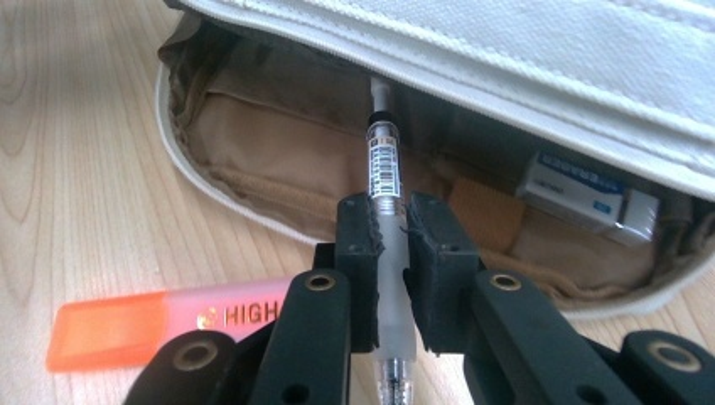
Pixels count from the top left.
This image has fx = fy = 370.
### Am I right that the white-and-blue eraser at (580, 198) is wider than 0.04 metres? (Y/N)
N

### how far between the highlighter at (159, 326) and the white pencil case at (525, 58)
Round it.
about 0.14 metres

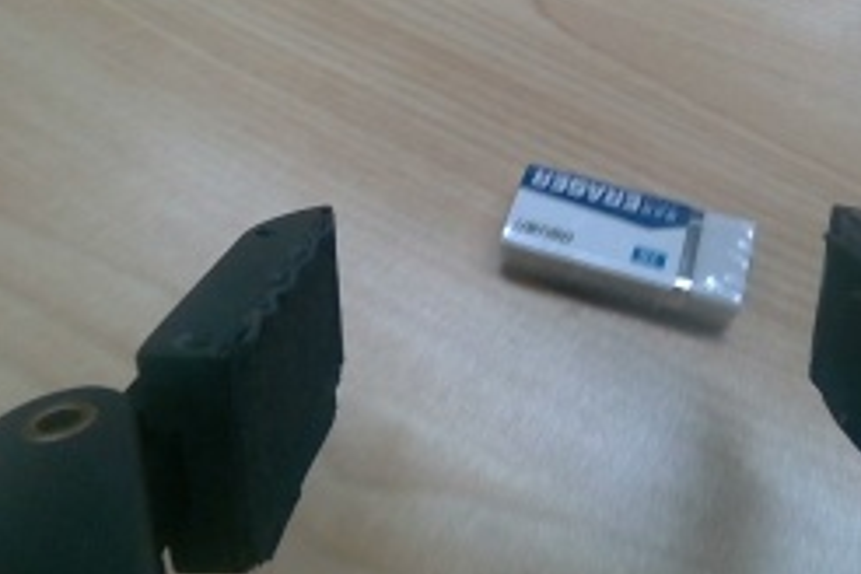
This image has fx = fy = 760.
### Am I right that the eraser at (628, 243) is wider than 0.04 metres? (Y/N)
N

